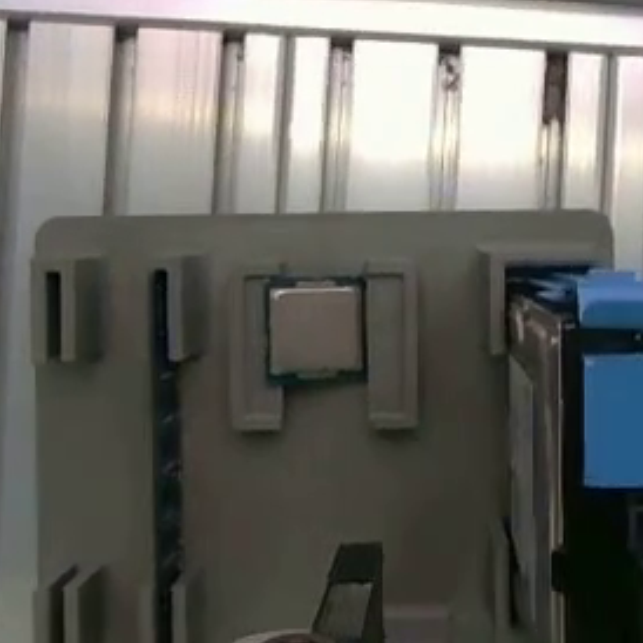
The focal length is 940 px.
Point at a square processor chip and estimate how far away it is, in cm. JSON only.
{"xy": [313, 334], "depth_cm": 32.3}
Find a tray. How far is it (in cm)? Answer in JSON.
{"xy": [104, 472], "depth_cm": 33.0}
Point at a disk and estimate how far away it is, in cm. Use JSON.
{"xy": [594, 404], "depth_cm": 18.2}
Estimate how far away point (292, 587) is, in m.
0.330
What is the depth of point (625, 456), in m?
0.183
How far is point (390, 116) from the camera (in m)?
0.345
